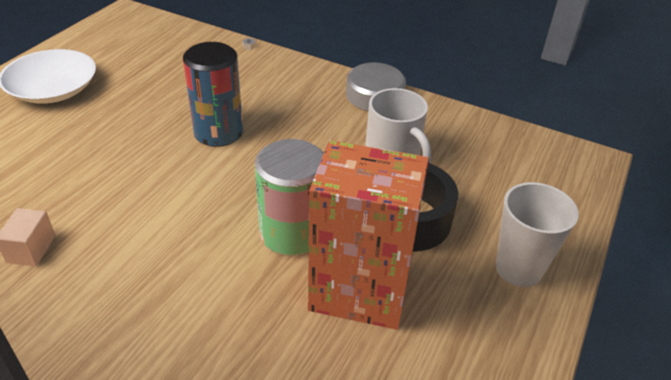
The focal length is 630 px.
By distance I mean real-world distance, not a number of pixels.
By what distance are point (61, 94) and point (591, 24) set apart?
7.372 ft

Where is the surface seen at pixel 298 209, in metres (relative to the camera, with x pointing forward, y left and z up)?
(0.636, 0.037, -0.020)

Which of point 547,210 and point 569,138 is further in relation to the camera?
point 569,138

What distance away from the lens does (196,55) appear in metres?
0.756

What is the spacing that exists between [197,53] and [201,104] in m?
0.062

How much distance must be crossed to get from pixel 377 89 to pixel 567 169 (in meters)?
0.274

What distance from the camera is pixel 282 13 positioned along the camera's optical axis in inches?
98.07

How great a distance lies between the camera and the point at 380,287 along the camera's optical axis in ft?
1.912

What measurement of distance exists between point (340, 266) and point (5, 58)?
6.689ft

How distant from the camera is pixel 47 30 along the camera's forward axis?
2.325 meters

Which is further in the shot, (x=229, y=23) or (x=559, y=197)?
(x=229, y=23)

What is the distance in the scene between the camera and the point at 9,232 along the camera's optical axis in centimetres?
64.4

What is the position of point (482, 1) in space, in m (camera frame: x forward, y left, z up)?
(2.641, -0.619, 0.796)

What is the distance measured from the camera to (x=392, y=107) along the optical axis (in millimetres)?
806

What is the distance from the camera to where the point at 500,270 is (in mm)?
672

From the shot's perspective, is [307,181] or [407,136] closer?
[307,181]

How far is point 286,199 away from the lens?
62.5cm
